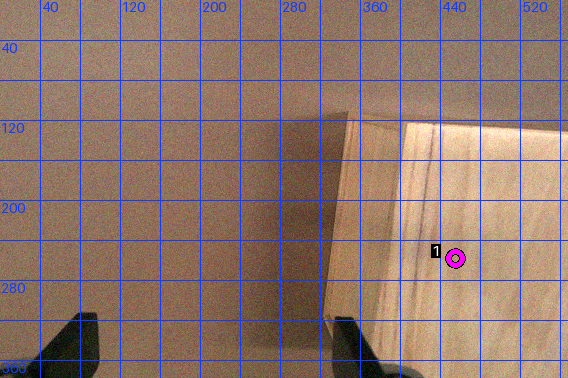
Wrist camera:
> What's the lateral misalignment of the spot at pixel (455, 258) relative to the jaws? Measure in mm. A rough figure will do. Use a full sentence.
The lateral move that lines the hand up with the spot at pixel (455, 258) is 243 millimetres right.
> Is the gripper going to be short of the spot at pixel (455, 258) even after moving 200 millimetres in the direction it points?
Yes
